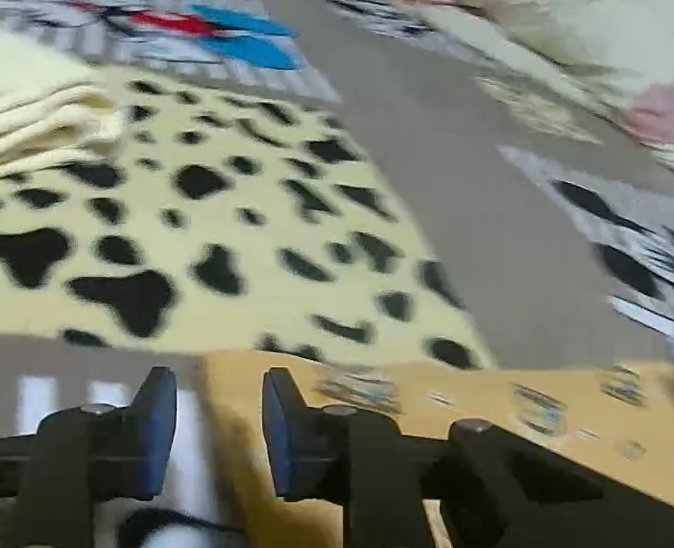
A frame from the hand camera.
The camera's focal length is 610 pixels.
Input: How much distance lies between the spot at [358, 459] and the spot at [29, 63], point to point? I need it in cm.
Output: 27.5 centimetres
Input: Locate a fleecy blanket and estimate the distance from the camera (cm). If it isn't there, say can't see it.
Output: [425, 106], 55.9 centimetres
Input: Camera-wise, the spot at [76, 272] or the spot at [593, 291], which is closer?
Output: The spot at [76, 272]
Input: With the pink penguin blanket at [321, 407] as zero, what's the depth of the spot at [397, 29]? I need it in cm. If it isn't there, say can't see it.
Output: can't see it
